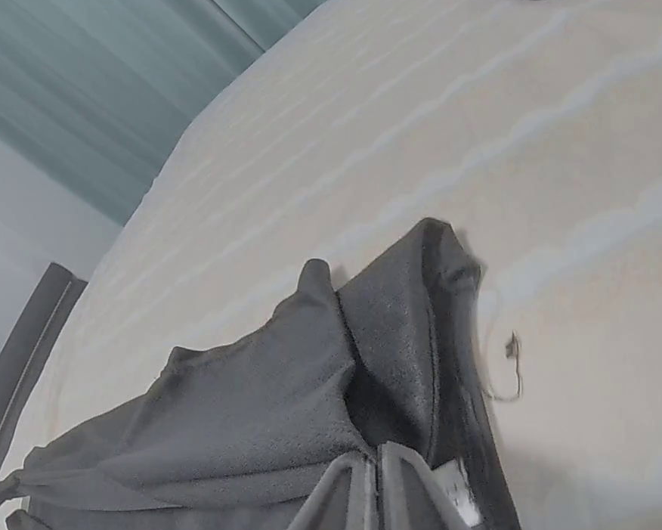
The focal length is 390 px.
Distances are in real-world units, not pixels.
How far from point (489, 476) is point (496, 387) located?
0.094 ft

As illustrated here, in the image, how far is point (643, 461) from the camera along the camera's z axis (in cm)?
7.6

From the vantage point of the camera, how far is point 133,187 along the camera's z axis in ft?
6.88

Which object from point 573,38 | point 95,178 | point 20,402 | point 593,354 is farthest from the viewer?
point 95,178

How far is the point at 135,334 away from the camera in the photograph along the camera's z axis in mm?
431

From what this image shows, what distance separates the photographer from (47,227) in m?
2.07

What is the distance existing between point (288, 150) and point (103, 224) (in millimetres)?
2427

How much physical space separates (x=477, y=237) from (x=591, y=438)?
0.09 m

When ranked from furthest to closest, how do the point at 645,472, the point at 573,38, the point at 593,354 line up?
the point at 573,38
the point at 593,354
the point at 645,472

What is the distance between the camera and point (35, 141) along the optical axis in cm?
185.6

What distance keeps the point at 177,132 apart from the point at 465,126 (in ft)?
6.00

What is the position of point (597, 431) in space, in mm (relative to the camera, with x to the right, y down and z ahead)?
(72, 47, 88)

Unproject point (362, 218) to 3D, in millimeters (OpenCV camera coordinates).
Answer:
(18, -27, 226)

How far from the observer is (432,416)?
115 mm

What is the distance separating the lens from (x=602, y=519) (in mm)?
75

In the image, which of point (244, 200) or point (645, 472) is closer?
point (645, 472)

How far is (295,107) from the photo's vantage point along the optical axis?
18.71 inches

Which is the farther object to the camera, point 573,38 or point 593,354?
point 573,38

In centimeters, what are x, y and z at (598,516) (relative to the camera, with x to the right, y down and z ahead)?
(6.7, 6.6, 7.6)

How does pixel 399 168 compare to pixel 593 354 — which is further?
pixel 399 168

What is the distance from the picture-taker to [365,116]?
304 mm

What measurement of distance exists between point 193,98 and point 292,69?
1.15 m

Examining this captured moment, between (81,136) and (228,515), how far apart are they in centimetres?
223.6
